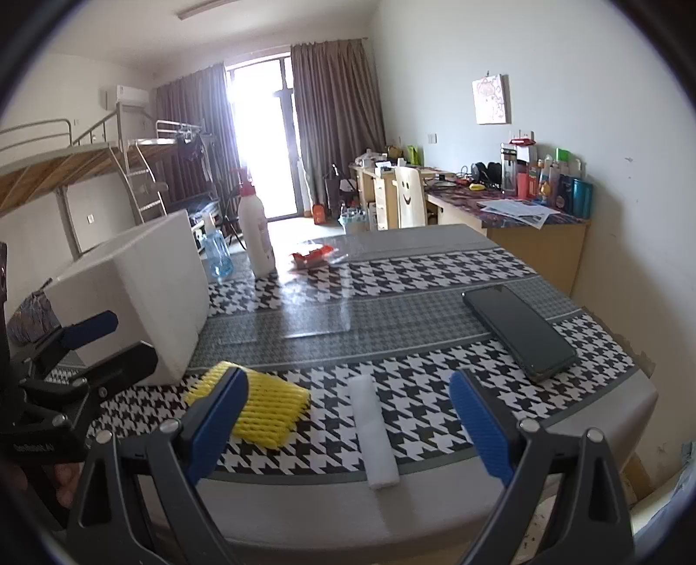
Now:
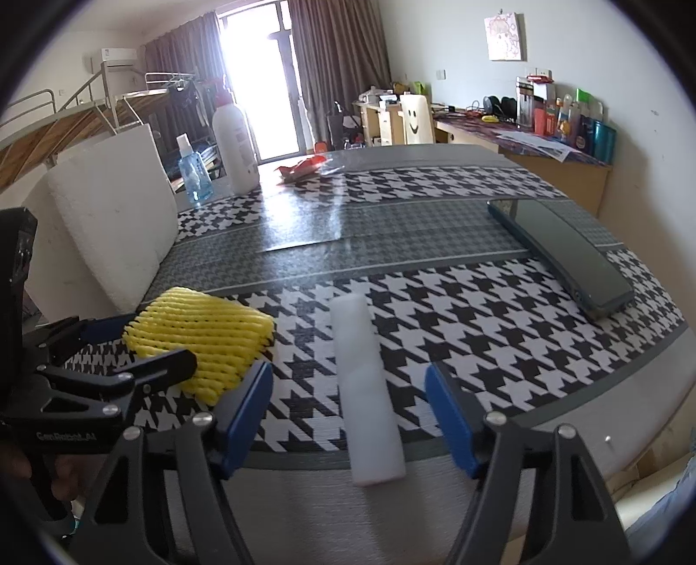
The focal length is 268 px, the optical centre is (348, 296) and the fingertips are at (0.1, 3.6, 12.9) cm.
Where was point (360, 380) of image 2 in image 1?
[370, 429]
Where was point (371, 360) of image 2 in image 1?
[376, 417]
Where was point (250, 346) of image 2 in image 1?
[294, 409]
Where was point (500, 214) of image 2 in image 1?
[471, 304]
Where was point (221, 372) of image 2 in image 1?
[275, 425]
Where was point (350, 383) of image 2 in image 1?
[364, 431]
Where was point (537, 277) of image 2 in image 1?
[494, 354]
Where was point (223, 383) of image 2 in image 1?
[278, 433]
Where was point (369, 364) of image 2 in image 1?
[375, 420]
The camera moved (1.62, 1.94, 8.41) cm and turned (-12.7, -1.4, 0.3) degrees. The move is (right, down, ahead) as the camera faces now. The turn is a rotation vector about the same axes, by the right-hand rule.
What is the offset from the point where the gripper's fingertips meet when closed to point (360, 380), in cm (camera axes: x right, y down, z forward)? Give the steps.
Match in image 1: (370, 429)
Lens distortion: too large to triangulate
Estimated depth ≈ 11.9 cm
Right of the camera ≈ 0.5 cm
Down from the camera ≈ 3.9 cm
From the fingertips = (right, down, depth) - fingertips = (0.5, 3.9, 11.9) - (0.1, 3.6, 12.9) = (0.4, 0.3, -1.0) cm
Would closing now pinch that exact spot? yes
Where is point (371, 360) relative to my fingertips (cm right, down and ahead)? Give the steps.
Match in image 1: (376, 417)
Lens distortion: too large to triangulate
Estimated depth ≈ 12.6 cm
Right of the camera = (x - centre x) · depth / focal length = (371 - 348) · 12.6 / 268 = 1.1 cm
Down from the camera = (y - centre y) · depth / focal length = (360 - 296) · 12.6 / 268 = 3.0 cm
From the fingertips = (right, down, depth) - fingertips = (1.1, 3.0, 12.6) - (0.1, 3.6, 12.9) = (1.0, -0.6, -0.3) cm
Would closing now pinch that exact spot? yes
